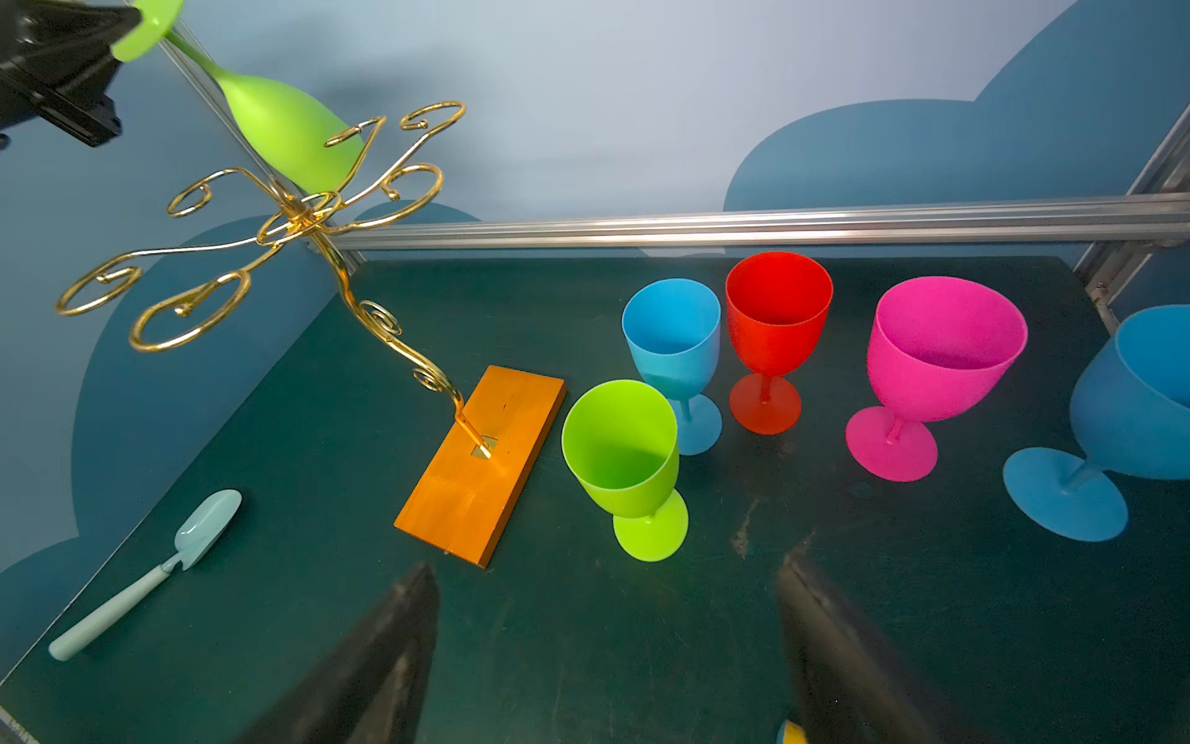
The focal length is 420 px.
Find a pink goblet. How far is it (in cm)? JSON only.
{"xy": [948, 329], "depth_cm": 32.6}
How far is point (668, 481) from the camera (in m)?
0.297
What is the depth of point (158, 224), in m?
0.626
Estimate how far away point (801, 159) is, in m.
0.514
